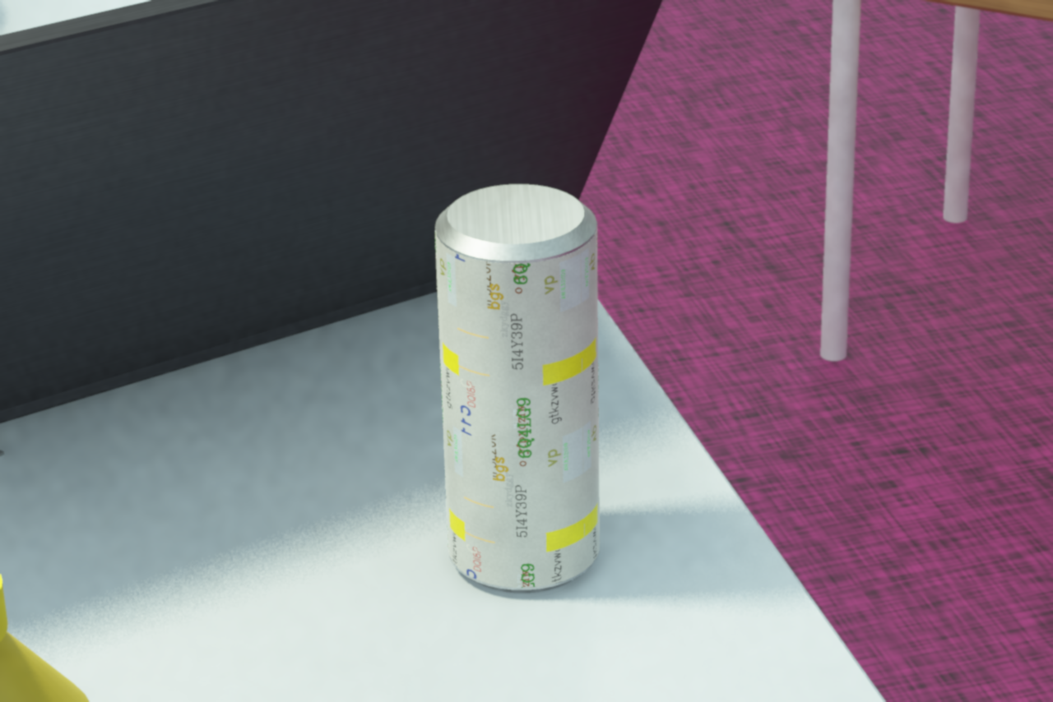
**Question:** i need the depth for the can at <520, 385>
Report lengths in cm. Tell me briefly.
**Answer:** The can at <520, 385> appears at a camera distance of 89 cm.

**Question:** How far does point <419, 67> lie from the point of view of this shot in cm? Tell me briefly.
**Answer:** From the viewpoint of this photo, point <419, 67> is 98 cm away.

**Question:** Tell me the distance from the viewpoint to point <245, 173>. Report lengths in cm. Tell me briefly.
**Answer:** In camera coordinates, point <245, 173> has a depth of 98 cm.

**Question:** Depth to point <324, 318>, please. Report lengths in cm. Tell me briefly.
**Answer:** In this image, the depth of point <324, 318> is roughly 110 cm.

